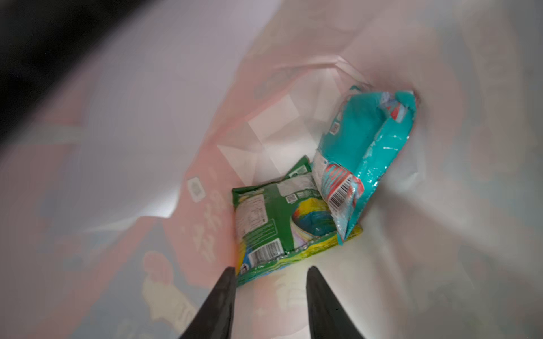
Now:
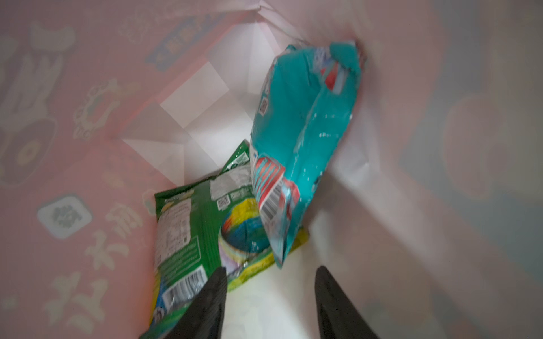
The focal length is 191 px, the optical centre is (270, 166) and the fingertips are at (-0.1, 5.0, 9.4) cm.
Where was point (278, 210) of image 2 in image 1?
[345, 199]
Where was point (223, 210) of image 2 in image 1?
[292, 204]
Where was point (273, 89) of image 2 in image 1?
[344, 116]
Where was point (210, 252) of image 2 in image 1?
[284, 230]
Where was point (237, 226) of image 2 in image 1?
[304, 215]
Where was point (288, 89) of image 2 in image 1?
[357, 118]
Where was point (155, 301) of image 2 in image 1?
[242, 259]
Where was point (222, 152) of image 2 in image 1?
[285, 163]
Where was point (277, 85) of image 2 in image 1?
[348, 114]
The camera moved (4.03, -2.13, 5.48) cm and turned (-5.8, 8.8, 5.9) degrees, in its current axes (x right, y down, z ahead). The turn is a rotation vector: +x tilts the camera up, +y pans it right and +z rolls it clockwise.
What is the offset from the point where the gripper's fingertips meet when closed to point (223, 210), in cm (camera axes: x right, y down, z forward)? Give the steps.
In image 1: (292, 204)
Lens distortion: small
With the camera's turn undone = (292, 204) rotated by (5.8, -8.8, -5.9) degrees = (265, 183)
Parallax in x = 265 - 223 = 42 px
Pixels from centre = 265 - 270 = -5 px
Depth = (focal length · move right - pixels from centre · move ahead) / parallax = (191 · 4.03 - (-5) · 5.48) / 42 = (769.73 - (-27.4)) / 42 = 797.13 / 42 = 19.0 cm
Right of the camera ≈ -4.7 cm
Down from the camera ≈ 4.1 cm
Offset = (right, down, depth) - fingertips = (-4.7, 4.1, 19.0) - (-0.1, 5.0, 9.4) = (-4.6, -0.9, 9.6) cm
Would the fingertips close on that exact spot? no
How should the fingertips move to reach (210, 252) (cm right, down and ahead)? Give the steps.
In image 1: (284, 230)
Lens distortion: small
With the camera's turn undone = (284, 230) rotated by (5.8, -8.8, -5.9) degrees = (260, 209)
Parallax in x = 260 - 210 = 50 px
Pixels from centre = 260 - 270 = -10 px
Depth = (focal length · move right - pixels from centre · move ahead) / parallax = (191 · 4.03 - (-10) · 5.48) / 50 = (769.73 - (-54.8)) / 50 = 824.53 / 50 = 16.5 cm
Right of the camera ≈ -5.2 cm
Down from the camera ≈ 7.0 cm
Offset = (right, down, depth) - fingertips = (-5.2, 7.0, 16.5) - (-0.1, 5.0, 9.4) = (-5.1, 2.0, 7.1) cm
Would the fingertips close on that exact spot? no
